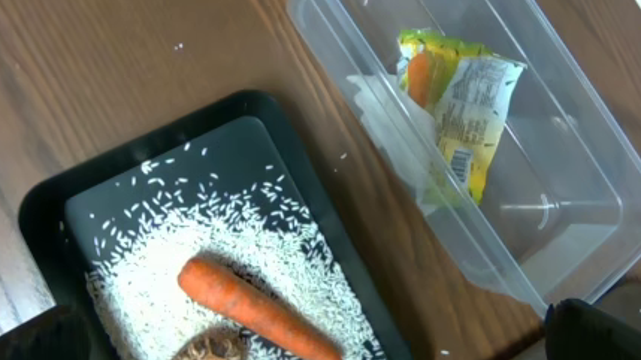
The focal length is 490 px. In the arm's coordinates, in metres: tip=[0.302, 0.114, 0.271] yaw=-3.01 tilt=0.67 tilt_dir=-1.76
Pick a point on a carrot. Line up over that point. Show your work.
Carrot: pixel (211, 283)
Spot straight below the gripper: (224, 262)
Offset right in the picture ≈ -0.010 m
Offset up in the picture ≈ -0.013 m
Picture right, in the arm's axes = (cos(yaw), sin(yaw)) = (cos(-3.01), sin(-3.01)) = (-0.991, -0.131)
Picture up, in the arm's axes = (-sin(yaw), cos(yaw)) = (0.131, -0.991)
Move = offset right × picture right + offset up × picture up = -0.010 × (-0.991, -0.131) + (-0.013) × (0.131, -0.991) = (0.008, 0.014) m
Target = tip + move = (0.302, 0.114) + (0.008, 0.014) = (0.310, 0.128) m
Length of the move = √(0.008² + 0.014²) = 0.016 m
Lined up before moving (within 0.02 m)? 0.016 < 0.02, so yes
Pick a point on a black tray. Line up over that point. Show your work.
Black tray: pixel (70, 193)
Spot straight below the gripper: (224, 262)
Offset right in the picture ≈ -0.110 m
Offset up in the picture ≈ 0.047 m
Picture right, in the arm's axes = (cos(yaw), sin(yaw)) = (cos(-3.01), sin(-3.01)) = (-0.991, -0.131)
Picture up, in the arm's axes = (-sin(yaw), cos(yaw)) = (0.131, -0.991)
Move = offset right × picture right + offset up × picture up = -0.110 × (-0.991, -0.131) + 0.047 × (0.131, -0.991) = (0.115, -0.032) m
Target = tip + move = (0.302, 0.114) + (0.115, -0.032) = (0.417, 0.082) m
Length of the move = √(0.115² + (-0.032)²) = 0.119 m
Lined up before moving (within 0.02 m)? 0.119 ≥ 0.02, so no
